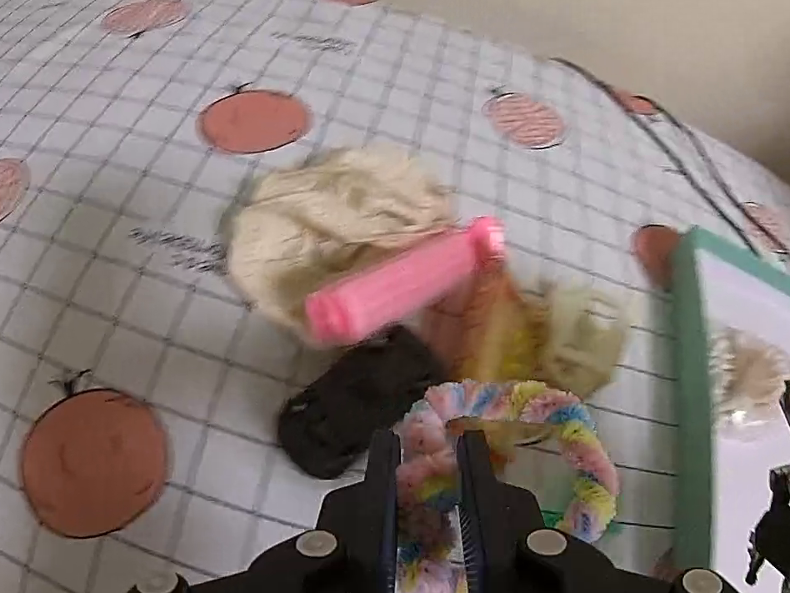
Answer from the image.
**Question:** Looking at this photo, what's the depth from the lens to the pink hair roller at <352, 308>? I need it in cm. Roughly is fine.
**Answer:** 18 centimeters

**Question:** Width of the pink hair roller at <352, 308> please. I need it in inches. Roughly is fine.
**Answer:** 1 inch

